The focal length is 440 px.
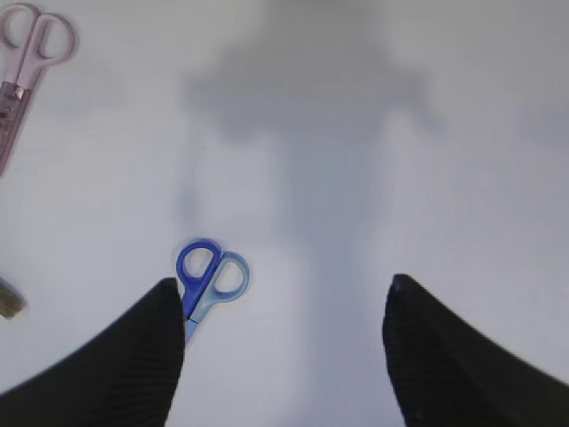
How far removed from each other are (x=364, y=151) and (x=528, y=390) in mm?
255

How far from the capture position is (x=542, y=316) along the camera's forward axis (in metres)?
0.32

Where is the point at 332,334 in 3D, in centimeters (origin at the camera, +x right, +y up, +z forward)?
(3.4, -10.1, 32.3)

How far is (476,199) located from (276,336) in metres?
0.18

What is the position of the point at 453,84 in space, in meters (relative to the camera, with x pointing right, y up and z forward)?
(0.119, 0.080, 0.312)

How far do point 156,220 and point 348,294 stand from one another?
0.15 metres

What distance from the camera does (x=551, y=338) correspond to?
1.067 ft

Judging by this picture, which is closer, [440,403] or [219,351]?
[440,403]

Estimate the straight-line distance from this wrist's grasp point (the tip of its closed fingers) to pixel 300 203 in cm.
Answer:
19.7

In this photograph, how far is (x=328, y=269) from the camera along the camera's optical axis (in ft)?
1.05

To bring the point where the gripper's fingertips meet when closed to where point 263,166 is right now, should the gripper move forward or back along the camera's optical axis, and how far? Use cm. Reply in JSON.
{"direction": "forward", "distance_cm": 19.3}

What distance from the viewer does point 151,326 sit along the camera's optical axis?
92 mm

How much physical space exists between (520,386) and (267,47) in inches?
11.02

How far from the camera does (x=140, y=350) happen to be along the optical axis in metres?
0.09

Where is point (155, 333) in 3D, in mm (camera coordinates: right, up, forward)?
(-28, -30, 95)

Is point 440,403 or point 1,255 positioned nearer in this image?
point 440,403

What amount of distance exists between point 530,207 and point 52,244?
345 mm

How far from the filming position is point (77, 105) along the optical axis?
0.31 metres

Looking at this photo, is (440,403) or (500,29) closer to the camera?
(440,403)

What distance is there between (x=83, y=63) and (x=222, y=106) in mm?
101

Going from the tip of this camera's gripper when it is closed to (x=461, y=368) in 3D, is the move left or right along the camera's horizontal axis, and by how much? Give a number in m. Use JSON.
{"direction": "right", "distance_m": 0.031}

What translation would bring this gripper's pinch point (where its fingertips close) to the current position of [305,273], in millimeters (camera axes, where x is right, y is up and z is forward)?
(15, -31, 199)

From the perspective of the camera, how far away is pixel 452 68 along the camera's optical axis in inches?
12.27

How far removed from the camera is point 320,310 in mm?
322

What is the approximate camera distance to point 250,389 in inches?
12.77
